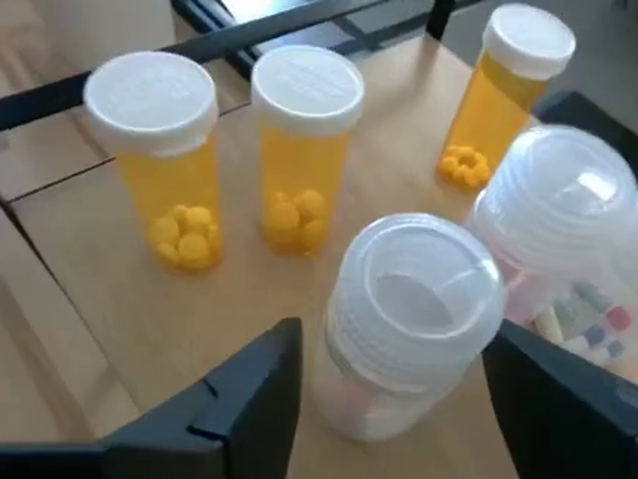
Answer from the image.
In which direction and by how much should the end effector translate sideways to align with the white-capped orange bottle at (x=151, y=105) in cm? left: 5.4 cm
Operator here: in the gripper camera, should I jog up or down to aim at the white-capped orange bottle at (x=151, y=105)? up
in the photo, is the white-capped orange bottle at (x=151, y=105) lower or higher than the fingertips higher
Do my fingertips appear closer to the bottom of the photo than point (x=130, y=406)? no
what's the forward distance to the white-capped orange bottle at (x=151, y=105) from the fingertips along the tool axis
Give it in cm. 1.0 cm
